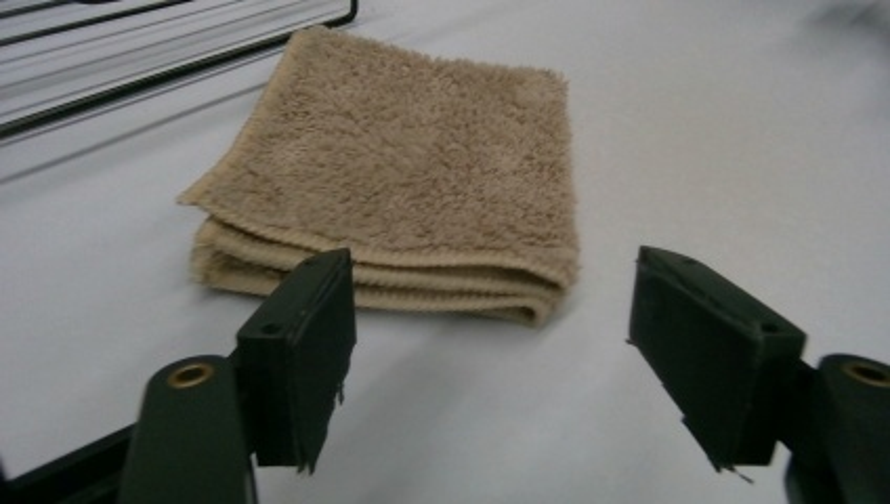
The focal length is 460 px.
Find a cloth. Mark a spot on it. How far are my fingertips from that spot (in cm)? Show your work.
Where the fingertips would meet: pixel (484, 282), depth: about 11.4 cm
Cloth: pixel (397, 160), depth: about 17.2 cm
Ahead = object depth - fingertip depth = 17.2 - 11.4 = 5.8 cm
Right of the fingertips: about -2.8 cm
Down from the fingertips: about -4.2 cm
Distance = sqrt(ahead^2 + right^2 + down^2) = sqrt(5.8^2 + (-2.8)^2 + (-4.2)^2) = 7.7 cm
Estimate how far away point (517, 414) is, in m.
0.138
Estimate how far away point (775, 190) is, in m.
0.212
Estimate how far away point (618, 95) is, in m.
0.243
